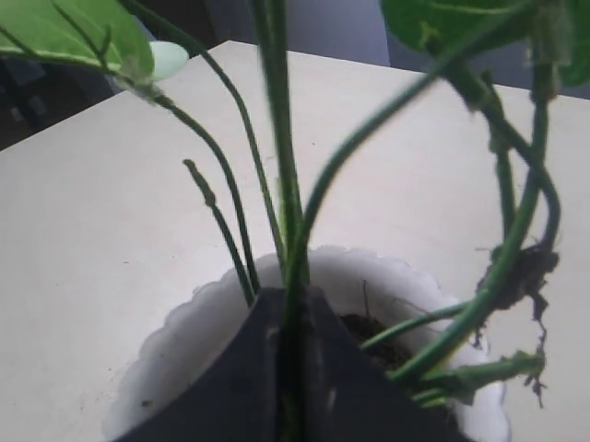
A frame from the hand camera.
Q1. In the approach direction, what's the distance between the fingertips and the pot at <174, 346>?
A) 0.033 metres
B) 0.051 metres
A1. A

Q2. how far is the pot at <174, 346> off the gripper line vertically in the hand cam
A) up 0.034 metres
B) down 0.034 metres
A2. B

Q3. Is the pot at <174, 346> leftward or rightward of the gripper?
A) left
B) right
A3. A

